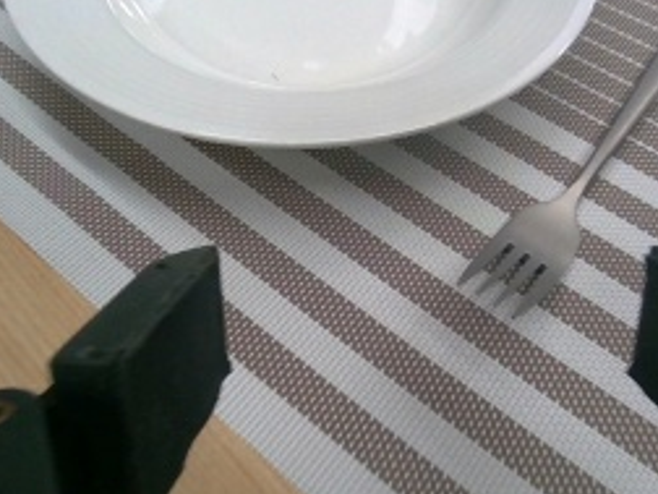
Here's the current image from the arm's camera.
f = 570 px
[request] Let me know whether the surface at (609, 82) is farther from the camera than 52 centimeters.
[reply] No
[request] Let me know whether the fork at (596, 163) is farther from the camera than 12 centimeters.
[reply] Yes
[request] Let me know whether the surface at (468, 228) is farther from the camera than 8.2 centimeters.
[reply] Yes
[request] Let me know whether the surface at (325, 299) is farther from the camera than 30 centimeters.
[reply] No
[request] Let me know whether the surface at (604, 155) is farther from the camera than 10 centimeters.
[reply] Yes
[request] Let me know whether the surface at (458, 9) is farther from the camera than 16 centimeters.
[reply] Yes
